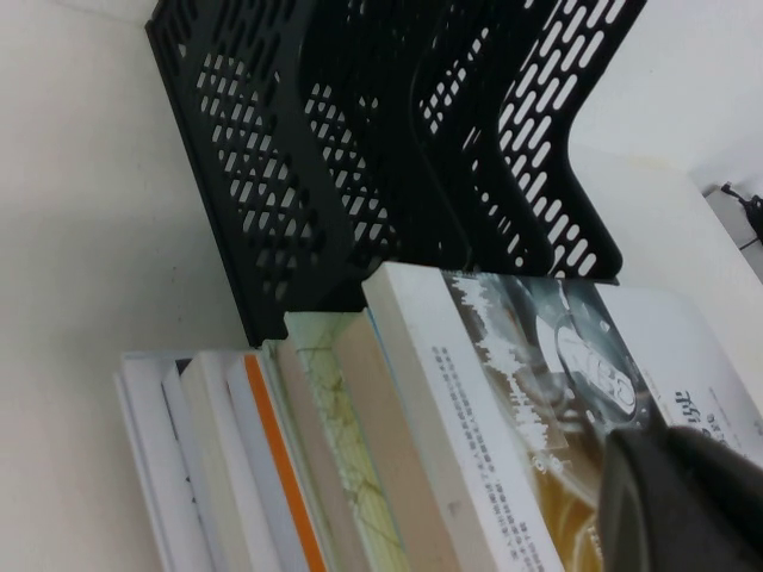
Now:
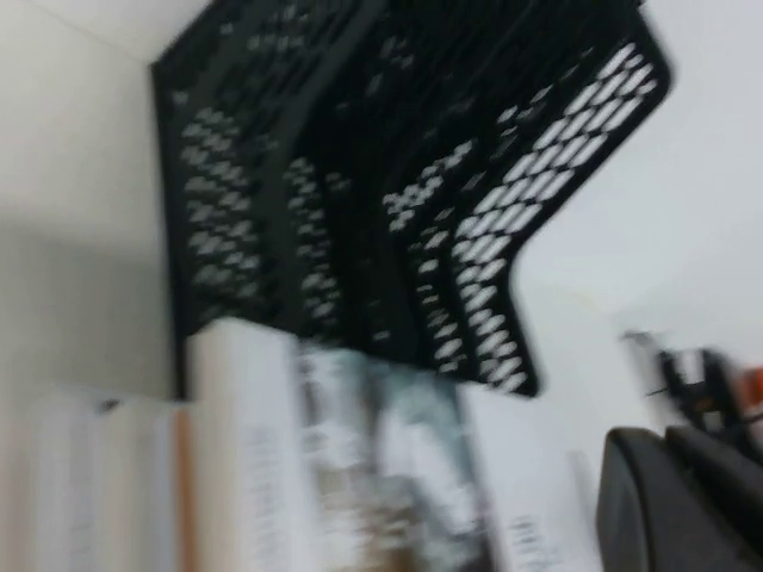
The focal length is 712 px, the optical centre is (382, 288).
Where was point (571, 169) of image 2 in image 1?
[602, 30]
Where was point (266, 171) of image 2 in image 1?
[278, 104]
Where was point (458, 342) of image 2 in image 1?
[516, 238]
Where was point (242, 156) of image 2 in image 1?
[252, 96]
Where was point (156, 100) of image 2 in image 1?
[162, 60]
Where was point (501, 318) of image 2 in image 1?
[558, 204]
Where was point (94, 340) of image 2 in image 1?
[155, 309]
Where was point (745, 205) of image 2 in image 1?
out of view
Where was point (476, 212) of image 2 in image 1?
[513, 98]
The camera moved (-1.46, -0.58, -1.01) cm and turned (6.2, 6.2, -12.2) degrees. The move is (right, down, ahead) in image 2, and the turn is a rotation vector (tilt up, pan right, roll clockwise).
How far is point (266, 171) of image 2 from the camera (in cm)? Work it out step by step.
Match in image 1: (278, 104)
Lens distortion: small
With the camera's turn undone = (278, 104) rotated by (-6.2, -6.2, 12.2) degrees = (235, 155)
Parallax in x = 235 - 266 = -31 px
Pixels from centre = 235 - 382 = -147 px
Depth = (focal length * move right - pixels from centre * move ahead) / parallax = (712 * (-1.46) - (-147) * (-1.01)) / (-31) = (-1039.52 - 148.47) / (-31) = -1187.99 / (-31) = 38.3 cm
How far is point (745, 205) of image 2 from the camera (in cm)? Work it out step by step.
Match in image 1: out of view, so can't triangulate
Depth: about 83.5 cm
